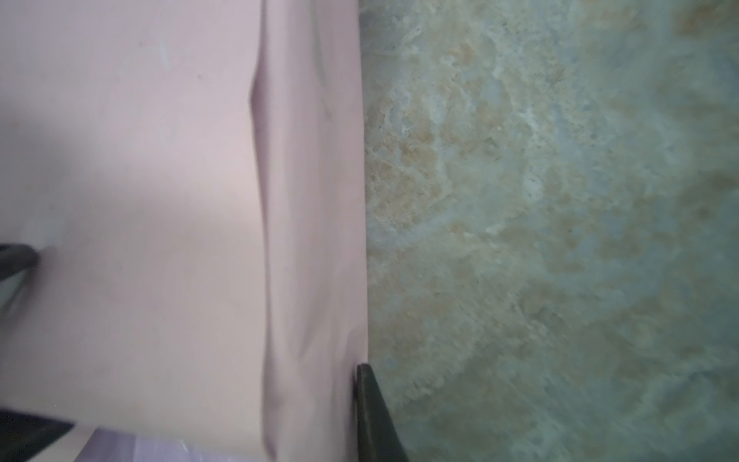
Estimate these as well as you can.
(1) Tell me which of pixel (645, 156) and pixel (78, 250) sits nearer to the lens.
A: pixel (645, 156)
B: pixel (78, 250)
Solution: B: pixel (78, 250)
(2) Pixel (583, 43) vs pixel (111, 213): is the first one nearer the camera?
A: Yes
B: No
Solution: B: No
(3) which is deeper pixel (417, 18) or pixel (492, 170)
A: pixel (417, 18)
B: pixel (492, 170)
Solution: A: pixel (417, 18)
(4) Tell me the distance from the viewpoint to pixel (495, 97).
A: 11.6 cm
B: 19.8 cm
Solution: A: 11.6 cm
